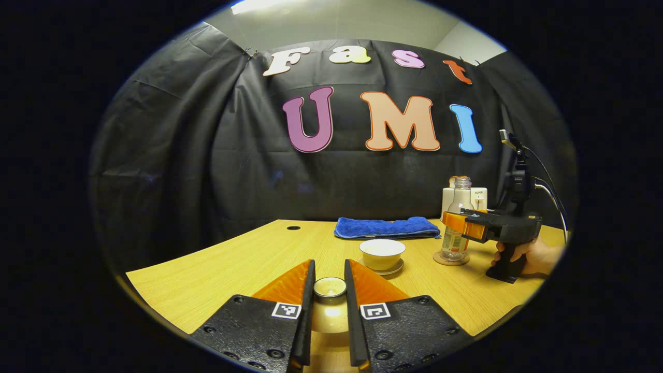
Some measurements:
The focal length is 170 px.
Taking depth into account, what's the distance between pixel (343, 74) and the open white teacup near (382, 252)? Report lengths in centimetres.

Roughly 85.2 centimetres

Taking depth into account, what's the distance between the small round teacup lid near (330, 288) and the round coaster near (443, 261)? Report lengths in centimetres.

Roughly 29.3 centimetres

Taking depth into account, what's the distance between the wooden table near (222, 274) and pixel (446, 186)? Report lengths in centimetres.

Roughly 81.7 centimetres

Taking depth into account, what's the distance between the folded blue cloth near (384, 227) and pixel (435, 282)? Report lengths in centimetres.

Roughly 26.6 centimetres

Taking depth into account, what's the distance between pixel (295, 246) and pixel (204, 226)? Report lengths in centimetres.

Roughly 45.8 centimetres

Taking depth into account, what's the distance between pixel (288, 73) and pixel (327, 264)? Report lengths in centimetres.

Roughly 99.0 centimetres

